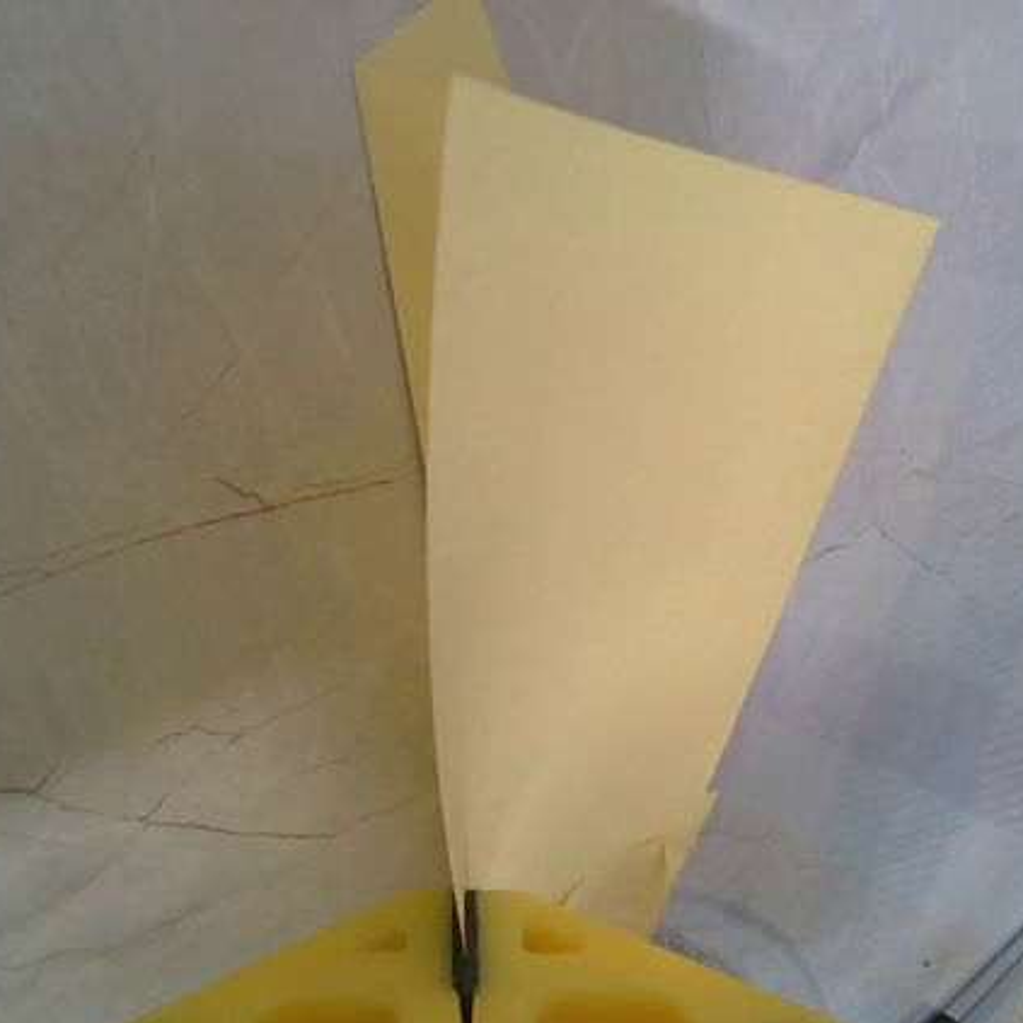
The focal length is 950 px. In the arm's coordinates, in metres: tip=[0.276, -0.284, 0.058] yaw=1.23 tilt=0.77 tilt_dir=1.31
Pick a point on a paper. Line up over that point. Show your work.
Paper: at (405, 78)
Where the gripper would land: (240, 773)
Gap right in the picture ≈ 0.028 m
Gap up in the picture ≈ 0.080 m
Picture right, in the arm's axes = (cos(yaw), sin(yaw)) = (cos(1.23), sin(1.23)) = (0.334, 0.942)
Picture up, in the arm's axes = (-sin(yaw), cos(yaw)) = (-0.942, 0.334)
Move = gap right × picture right + gap up × picture up = 0.028 × (0.334, 0.942) + 0.080 × (-0.942, 0.334) = (-0.066, 0.053) m
New position = tip + move = (0.276, -0.284) + (-0.066, 0.053) = (0.210, -0.231) m
Length of the move = √((-0.066)² + 0.053²) = 0.085 m
Lined up before the move (within 0.02 m)? 0.085 ≥ 0.02, so no
